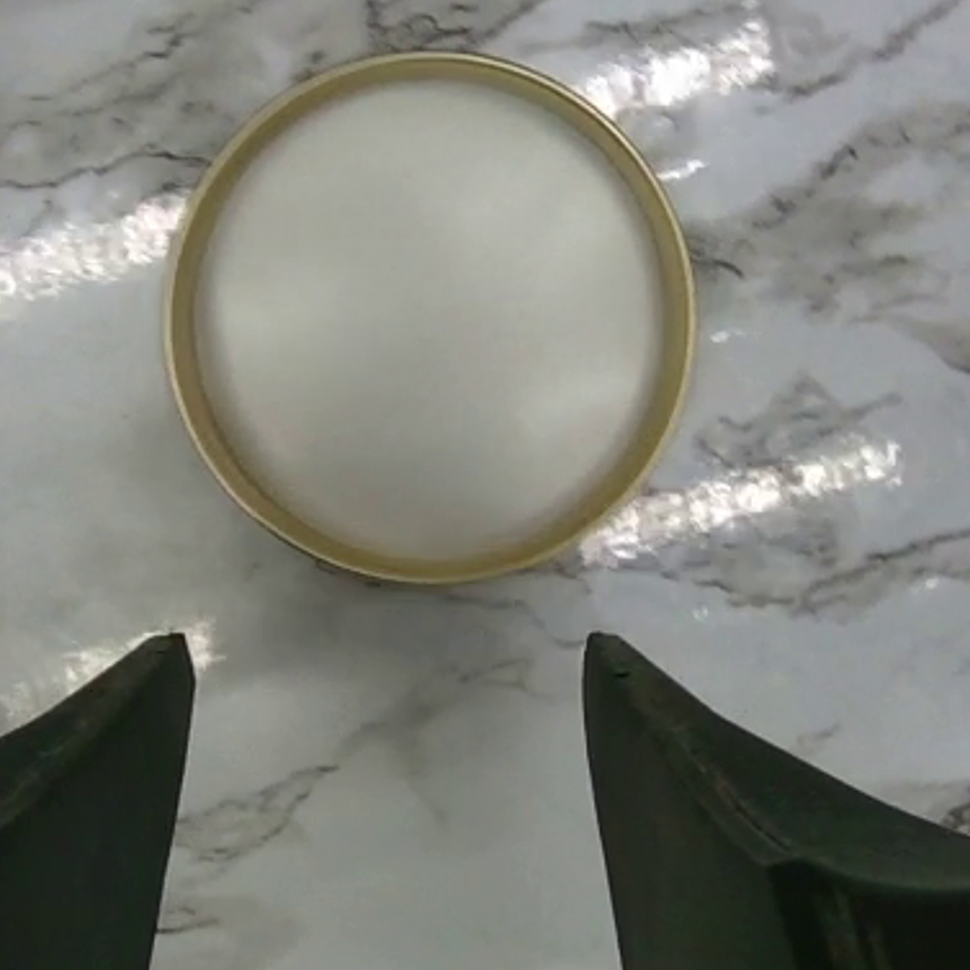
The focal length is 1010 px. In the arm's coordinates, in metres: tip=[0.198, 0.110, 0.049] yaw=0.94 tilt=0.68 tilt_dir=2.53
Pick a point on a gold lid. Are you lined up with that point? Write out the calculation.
Gold lid: pixel (412, 65)
Where the gripper would land if it went straight down: (399, 601)
Error right in the image ≈ 0.004 m
Error up in the image ≈ 0.091 m
Image right, in the arm's axes = (cos(yaw), sin(yaw)) = (cos(0.94), sin(0.94)) = (0.590, 0.808)
Image up, in the arm's axes = (-sin(yaw), cos(yaw)) = (-0.808, 0.590)
Move = error right × image right + error up × image up = 0.004 × (0.590, 0.808) + 0.091 × (-0.808, 0.590) = (-0.071, 0.057) m
Target = tip + move = (0.198, 0.110) + (-0.071, 0.057) = (0.127, 0.167) m
Length of the move = √((-0.071)² + 0.057²) = 0.091 m
Lined up (within 0.02 m)? 0.091 ≥ 0.02, so no
